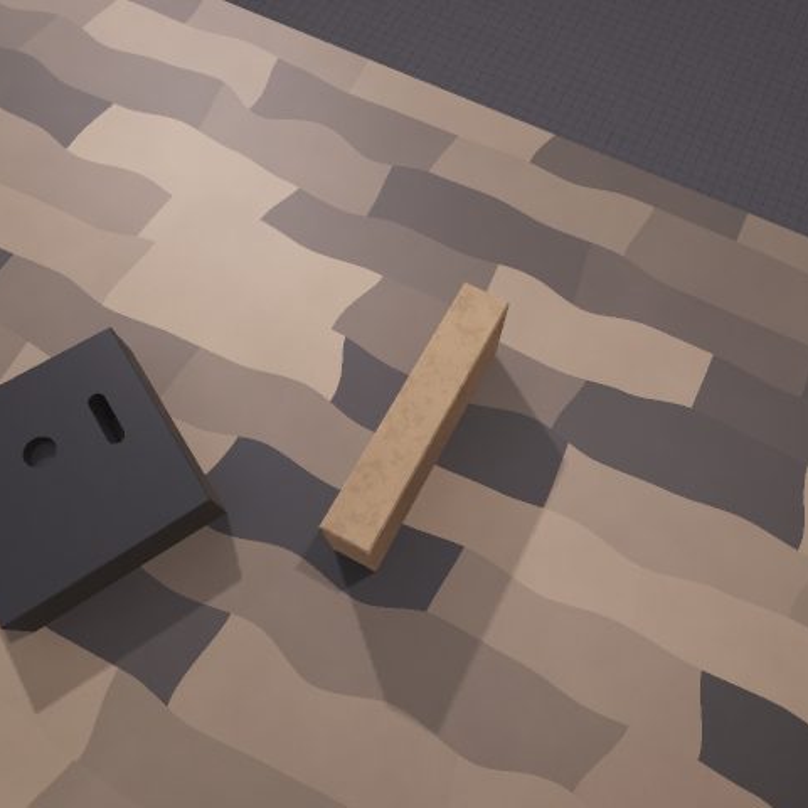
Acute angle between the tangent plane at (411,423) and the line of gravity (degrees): 90
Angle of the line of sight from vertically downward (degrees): 21
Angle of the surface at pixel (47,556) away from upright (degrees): 90
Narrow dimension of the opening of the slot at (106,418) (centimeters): 0.7
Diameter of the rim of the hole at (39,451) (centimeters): 1.2
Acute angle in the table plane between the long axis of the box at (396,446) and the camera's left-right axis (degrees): 61
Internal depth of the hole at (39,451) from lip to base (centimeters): 0.6
